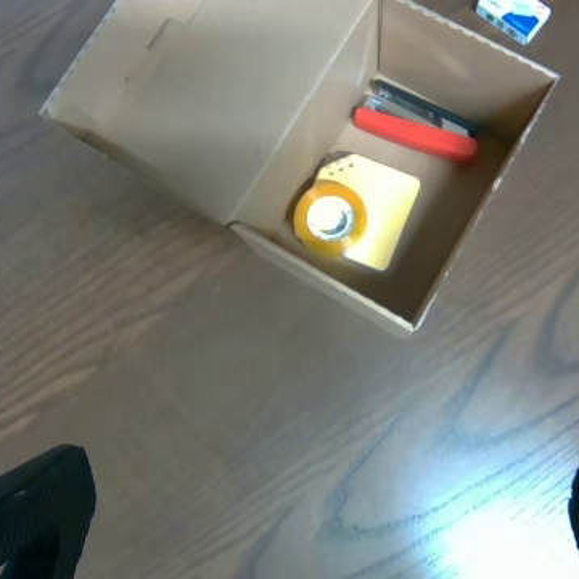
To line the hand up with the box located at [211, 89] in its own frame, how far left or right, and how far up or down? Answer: Left: 79 mm, up: 39 mm.
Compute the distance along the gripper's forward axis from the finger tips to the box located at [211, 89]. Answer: 308 mm.
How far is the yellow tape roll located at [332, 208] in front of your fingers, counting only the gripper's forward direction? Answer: 319 mm.
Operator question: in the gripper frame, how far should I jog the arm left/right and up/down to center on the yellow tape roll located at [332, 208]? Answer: Right: 3 mm, down: 49 mm.
